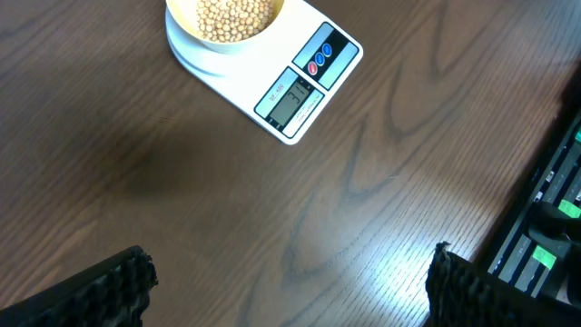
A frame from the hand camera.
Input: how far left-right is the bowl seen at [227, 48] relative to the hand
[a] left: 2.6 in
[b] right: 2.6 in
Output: a
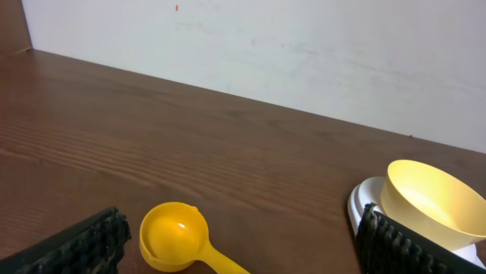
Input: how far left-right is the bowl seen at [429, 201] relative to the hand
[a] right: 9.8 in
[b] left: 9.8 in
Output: a
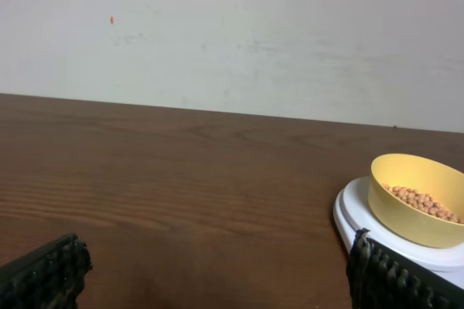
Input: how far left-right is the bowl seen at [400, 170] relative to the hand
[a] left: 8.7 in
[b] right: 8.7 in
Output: b
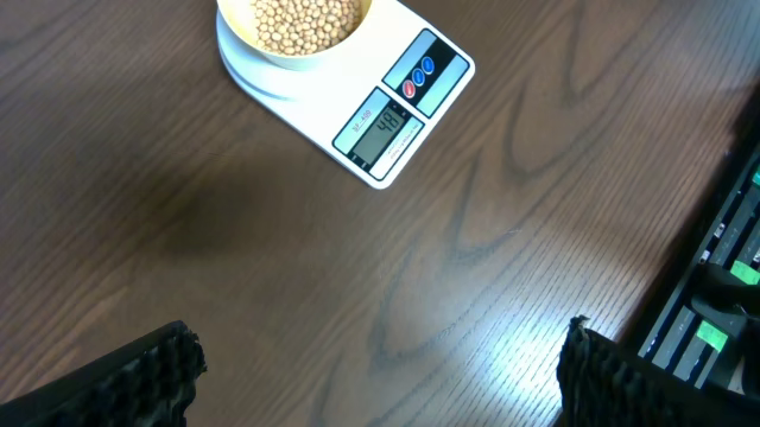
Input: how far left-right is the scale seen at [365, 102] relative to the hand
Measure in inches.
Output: Left: 0.7 in
